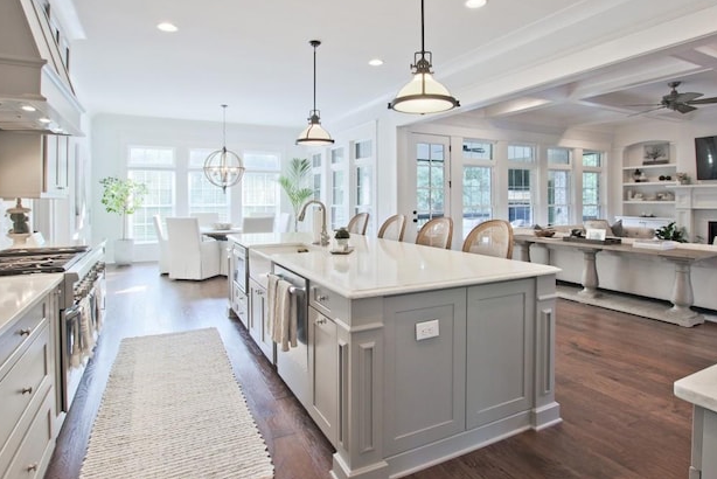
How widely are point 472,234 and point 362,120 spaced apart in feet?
16.3

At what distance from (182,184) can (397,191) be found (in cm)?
501

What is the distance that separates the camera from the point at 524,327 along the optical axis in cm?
234

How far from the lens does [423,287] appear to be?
6.48 ft

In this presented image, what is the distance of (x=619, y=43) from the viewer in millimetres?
3511

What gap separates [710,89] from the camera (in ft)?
20.8

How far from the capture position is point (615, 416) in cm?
252

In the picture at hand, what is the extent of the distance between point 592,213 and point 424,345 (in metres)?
8.99

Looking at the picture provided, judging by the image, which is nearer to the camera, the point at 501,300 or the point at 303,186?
the point at 501,300

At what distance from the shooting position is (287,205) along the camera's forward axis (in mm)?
10217

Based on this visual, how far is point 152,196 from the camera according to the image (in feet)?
29.4

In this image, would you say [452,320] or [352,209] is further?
[352,209]

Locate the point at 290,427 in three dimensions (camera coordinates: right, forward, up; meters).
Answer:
(-0.39, 2.44, -1.07)

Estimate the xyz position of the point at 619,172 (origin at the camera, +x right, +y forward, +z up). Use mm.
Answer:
(5813, 9514, 1498)

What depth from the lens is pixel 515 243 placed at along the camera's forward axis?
652cm

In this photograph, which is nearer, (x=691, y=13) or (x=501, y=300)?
(x=501, y=300)

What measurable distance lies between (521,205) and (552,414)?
648 centimetres

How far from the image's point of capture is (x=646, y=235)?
7.26 m

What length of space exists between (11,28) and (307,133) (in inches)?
110

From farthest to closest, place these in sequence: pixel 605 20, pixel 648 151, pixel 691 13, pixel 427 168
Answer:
pixel 648 151 > pixel 427 168 > pixel 605 20 > pixel 691 13

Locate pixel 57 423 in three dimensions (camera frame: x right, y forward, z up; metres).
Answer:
(-1.58, 2.24, -0.96)

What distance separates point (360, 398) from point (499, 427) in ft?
2.97

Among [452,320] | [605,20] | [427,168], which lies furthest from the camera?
[427,168]
